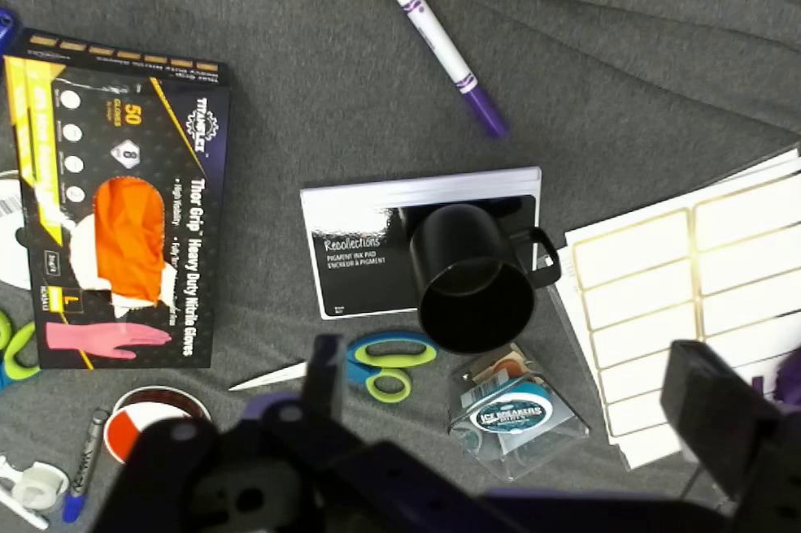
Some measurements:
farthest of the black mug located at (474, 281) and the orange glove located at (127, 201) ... black mug
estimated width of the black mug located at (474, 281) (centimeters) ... 10.2
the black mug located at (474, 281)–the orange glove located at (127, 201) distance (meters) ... 0.265
